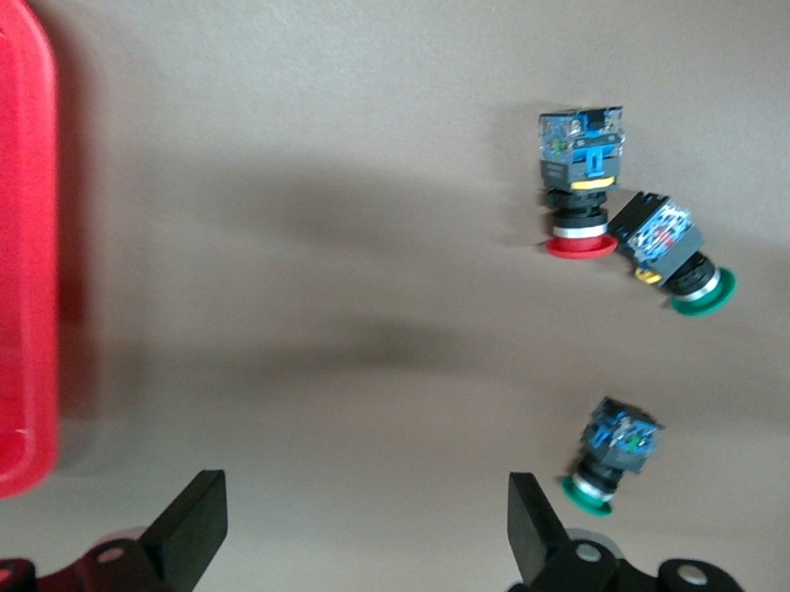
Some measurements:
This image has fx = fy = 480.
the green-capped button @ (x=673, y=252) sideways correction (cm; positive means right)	17.0
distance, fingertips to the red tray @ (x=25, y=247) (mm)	191
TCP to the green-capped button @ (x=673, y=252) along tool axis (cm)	12.0
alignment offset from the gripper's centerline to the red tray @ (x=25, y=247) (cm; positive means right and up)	(-16.2, 8.2)
